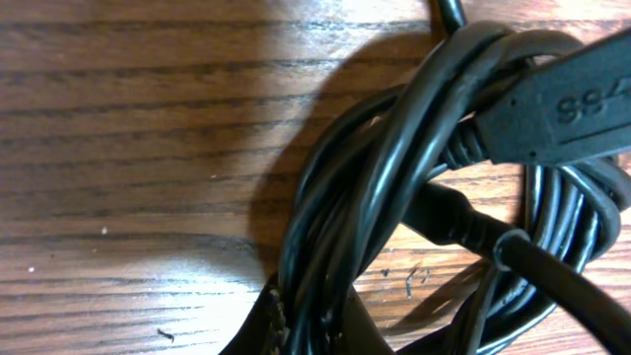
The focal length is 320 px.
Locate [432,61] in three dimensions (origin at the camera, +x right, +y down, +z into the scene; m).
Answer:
(0.023, -0.023, 0.063)

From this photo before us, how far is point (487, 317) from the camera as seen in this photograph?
0.11 meters

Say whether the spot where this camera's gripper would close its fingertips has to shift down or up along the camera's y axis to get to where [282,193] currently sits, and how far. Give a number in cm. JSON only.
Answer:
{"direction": "up", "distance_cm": 3.0}

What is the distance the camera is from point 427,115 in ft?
0.21

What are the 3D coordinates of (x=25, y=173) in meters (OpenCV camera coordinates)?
(-0.062, -0.001, 0.068)

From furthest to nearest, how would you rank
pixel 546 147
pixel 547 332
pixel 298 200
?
pixel 547 332 → pixel 298 200 → pixel 546 147

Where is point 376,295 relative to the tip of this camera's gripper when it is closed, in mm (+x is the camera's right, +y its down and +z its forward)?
(21, 6, 13)

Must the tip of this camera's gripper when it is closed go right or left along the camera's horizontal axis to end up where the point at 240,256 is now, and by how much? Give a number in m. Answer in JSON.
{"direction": "left", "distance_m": 0.020}

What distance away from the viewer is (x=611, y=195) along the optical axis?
3.57 inches

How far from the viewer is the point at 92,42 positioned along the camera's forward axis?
0.06 metres

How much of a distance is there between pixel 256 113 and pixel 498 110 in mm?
51

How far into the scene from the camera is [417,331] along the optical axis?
0.12 m

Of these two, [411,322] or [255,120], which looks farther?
[411,322]

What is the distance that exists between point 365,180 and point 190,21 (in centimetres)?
4.7

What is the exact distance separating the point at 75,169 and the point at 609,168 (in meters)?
0.13

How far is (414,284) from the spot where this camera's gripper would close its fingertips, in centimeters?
3.8

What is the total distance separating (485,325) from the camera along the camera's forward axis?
108 millimetres

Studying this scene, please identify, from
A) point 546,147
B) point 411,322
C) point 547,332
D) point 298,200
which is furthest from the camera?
point 547,332

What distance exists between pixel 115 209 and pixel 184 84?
0.04 m

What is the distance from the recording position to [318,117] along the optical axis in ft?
0.25

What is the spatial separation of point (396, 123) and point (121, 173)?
6.2 cm

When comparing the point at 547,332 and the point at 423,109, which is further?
the point at 547,332

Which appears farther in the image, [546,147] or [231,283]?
[231,283]

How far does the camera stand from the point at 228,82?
69 millimetres

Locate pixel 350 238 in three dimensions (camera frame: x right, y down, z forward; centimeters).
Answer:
(0.7, 1.3, 6.8)

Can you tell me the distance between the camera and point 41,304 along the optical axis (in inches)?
3.21
